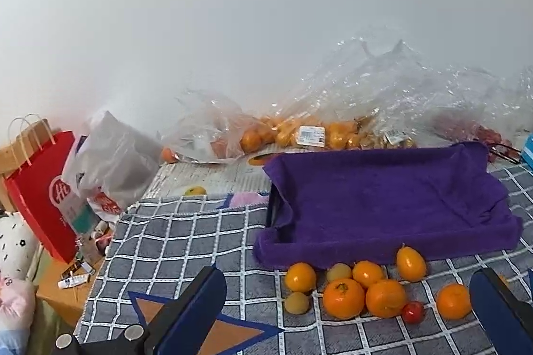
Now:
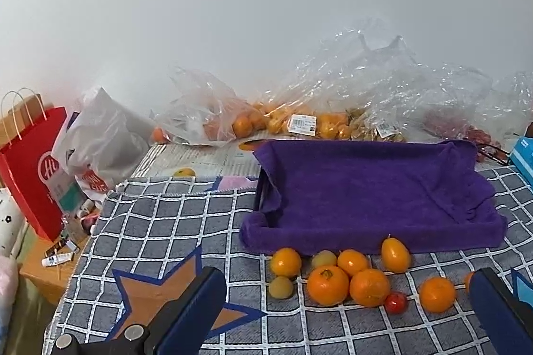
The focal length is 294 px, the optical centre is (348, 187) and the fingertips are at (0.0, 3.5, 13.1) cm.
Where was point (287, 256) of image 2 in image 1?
[301, 271]
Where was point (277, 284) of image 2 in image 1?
[293, 300]
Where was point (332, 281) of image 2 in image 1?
[347, 294]
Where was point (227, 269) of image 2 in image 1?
[243, 286]
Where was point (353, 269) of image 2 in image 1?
[368, 280]
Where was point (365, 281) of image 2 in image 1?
[380, 292]
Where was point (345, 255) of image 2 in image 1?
[360, 267]
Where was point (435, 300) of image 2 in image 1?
[451, 307]
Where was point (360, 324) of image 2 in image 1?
[378, 336]
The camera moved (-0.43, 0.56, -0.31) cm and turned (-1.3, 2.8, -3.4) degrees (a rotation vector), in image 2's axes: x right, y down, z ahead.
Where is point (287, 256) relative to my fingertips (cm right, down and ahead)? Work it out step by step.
Match in image 1: (301, 271)
Lens distortion: small
With the camera's turn undone = (301, 271) rotated by (1.3, -2.8, 3.4) degrees = (282, 261)
Disparity in x = 282 − 287 = -5 px, too small to triangulate
Depth by eye ≈ 30.6 cm
Right of the camera ≈ -6.6 cm
Down from the camera ≈ 7.4 cm
Offset = (right, down, depth) − fingertips = (-6.6, 7.4, 30.6) − (0.0, 3.5, 13.1) = (-6.6, 3.9, 17.5) cm
Between the fingers? no
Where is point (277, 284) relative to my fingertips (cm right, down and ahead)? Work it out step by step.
Match in image 1: (293, 300)
Lens distortion: small
With the camera's turn undone = (293, 300) rotated by (1.3, -2.8, 3.4) degrees = (272, 290)
Disparity in y = 290 − 284 = 6 px, too small to triangulate
Depth by eye ≈ 28.7 cm
Right of the camera ≈ -7.4 cm
Down from the camera ≈ 10.1 cm
Offset = (right, down, depth) − fingertips = (-7.4, 10.1, 28.7) − (0.0, 3.5, 13.1) = (-7.4, 6.6, 15.6) cm
Between the fingers? no
